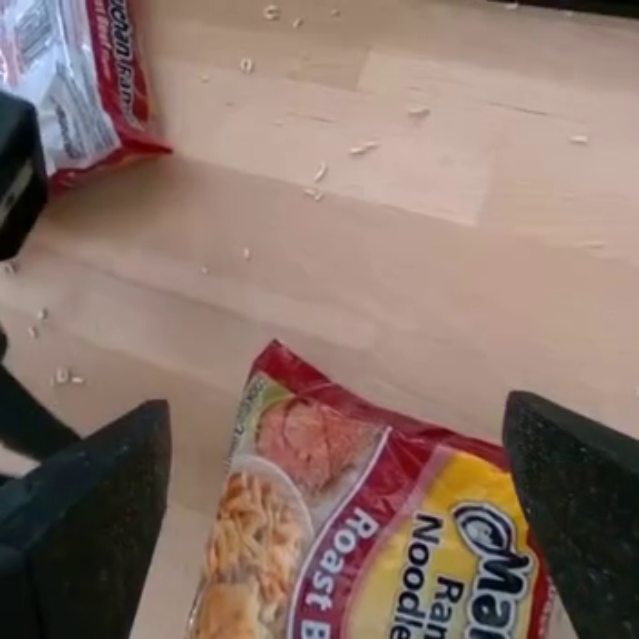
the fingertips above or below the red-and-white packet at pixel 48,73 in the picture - below
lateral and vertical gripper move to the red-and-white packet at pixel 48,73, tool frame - left 11.0 cm, then up 7.0 cm
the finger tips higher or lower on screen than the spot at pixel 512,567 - higher
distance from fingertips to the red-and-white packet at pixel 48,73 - 21.4 cm
